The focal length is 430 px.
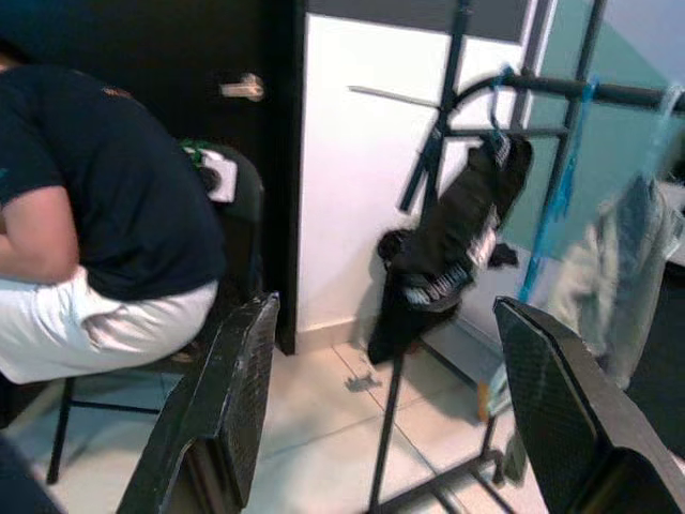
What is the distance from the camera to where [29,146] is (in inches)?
26.78

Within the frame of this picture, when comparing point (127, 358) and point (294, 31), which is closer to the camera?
point (127, 358)

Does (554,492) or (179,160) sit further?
(179,160)

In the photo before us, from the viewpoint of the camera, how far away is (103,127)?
0.714 meters

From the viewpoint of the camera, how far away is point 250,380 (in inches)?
3.25

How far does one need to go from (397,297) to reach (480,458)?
0.649 meters

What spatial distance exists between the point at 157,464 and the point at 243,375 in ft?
0.067

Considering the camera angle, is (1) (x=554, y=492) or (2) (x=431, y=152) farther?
(2) (x=431, y=152)

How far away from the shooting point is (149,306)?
738 millimetres

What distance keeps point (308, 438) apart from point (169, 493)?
3.582ft

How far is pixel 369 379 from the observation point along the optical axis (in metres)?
1.261

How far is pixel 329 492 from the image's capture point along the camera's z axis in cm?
93.3

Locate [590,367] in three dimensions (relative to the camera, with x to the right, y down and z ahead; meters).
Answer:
(0.044, 0.021, 0.077)

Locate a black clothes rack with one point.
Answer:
(431, 169)

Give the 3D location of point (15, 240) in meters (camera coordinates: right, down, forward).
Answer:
(-0.516, -0.018, 0.682)

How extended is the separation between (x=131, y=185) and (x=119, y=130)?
9.7cm

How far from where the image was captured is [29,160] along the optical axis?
67.7cm

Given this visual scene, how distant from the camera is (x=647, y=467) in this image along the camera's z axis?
62 mm
